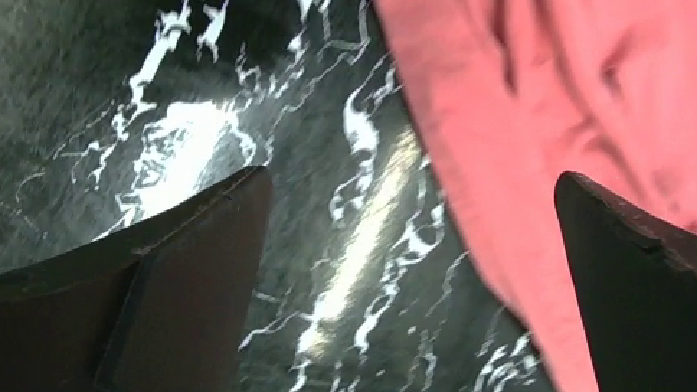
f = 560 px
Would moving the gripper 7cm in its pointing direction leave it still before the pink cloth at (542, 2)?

yes

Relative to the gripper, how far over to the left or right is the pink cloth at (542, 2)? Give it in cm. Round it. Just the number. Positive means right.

7

